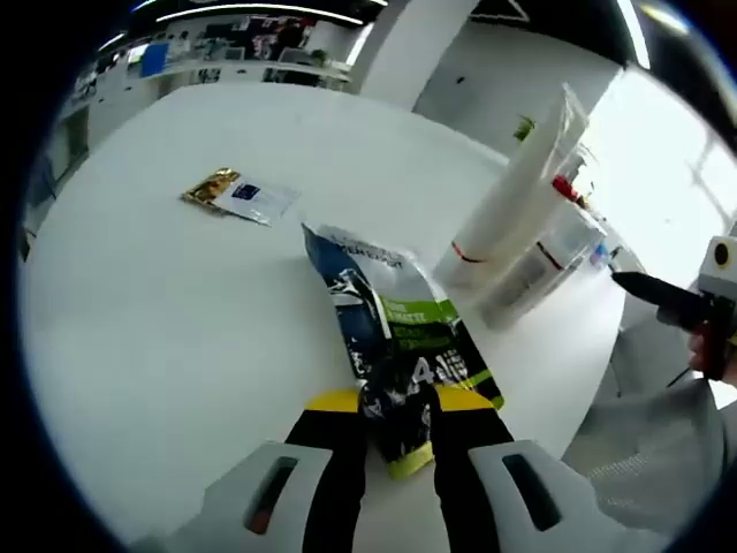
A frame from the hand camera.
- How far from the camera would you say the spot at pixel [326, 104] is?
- ~51.7 centimeters.
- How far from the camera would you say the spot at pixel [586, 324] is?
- ~29.9 centimeters.
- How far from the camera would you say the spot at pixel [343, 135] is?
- ~37.1 centimeters.
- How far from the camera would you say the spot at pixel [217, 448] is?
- ~7.3 centimeters.
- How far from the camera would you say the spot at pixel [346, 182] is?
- ~25.8 centimeters.
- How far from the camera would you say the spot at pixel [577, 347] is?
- ~24.3 centimeters.
